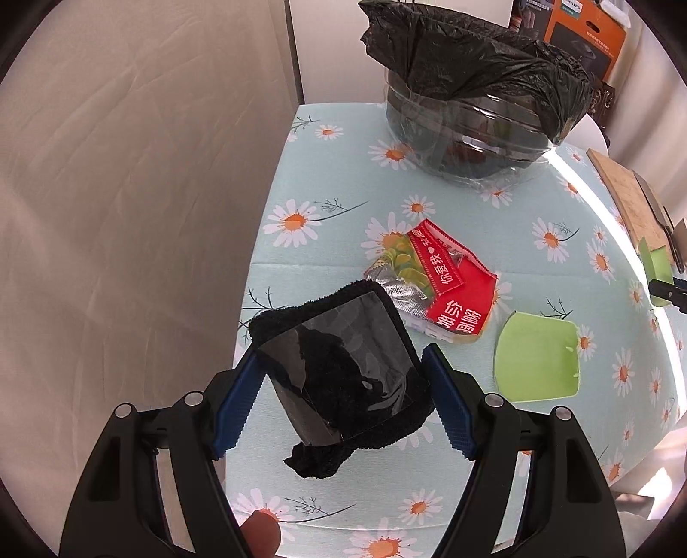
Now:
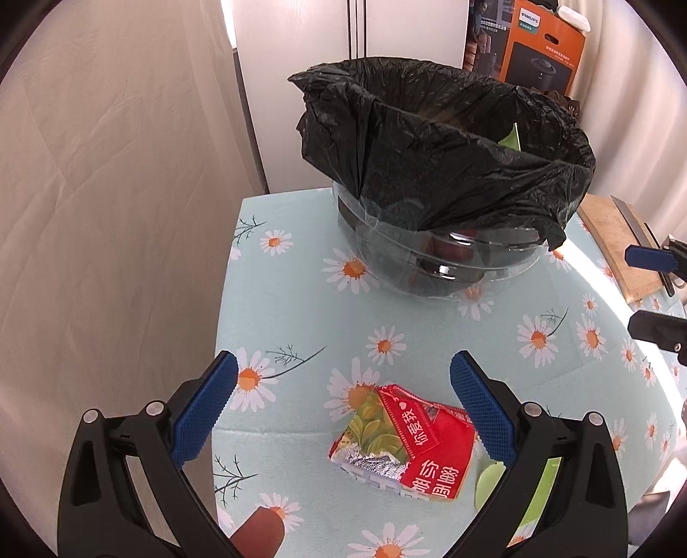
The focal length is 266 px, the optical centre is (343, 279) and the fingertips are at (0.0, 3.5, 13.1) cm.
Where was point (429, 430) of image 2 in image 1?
[454, 272]
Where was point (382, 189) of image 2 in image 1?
[424, 71]
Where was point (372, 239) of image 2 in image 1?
[414, 114]
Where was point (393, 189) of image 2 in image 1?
[432, 70]
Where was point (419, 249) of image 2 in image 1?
[448, 119]
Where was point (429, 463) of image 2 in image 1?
[453, 303]
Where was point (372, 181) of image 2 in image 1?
[417, 66]
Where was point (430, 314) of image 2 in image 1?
[456, 194]
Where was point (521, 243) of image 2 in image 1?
[526, 123]
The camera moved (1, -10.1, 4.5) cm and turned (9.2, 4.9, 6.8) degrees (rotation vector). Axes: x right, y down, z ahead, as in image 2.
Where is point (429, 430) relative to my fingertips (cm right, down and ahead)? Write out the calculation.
Same point in image 1: (454, 272)
Lens distortion: too large to triangulate
Depth by eye ≈ 17.9 cm
Right of the camera ≈ 6.8 cm
Down from the camera ≈ 12.0 cm
From the fingertips = (right, down, depth) - fingertips = (6.8, 12.0, 17.9) - (0.0, 3.5, 13.1) = (6.8, 8.5, 4.8) cm
If I closed now, would that point be between the fingertips? no
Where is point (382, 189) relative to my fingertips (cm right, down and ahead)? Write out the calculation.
Same point in image 1: (424, 71)
Lens distortion: too large to triangulate
Depth by eye ≈ 15.3 cm
Right of the camera ≈ 2.4 cm
Down from the camera ≈ -5.4 cm
From the fingertips = (right, down, depth) - fingertips = (2.4, -5.4, 15.3) - (0.0, 3.5, 13.1) = (2.4, -8.9, 2.2) cm
If I closed now, would that point be between the fingertips? no
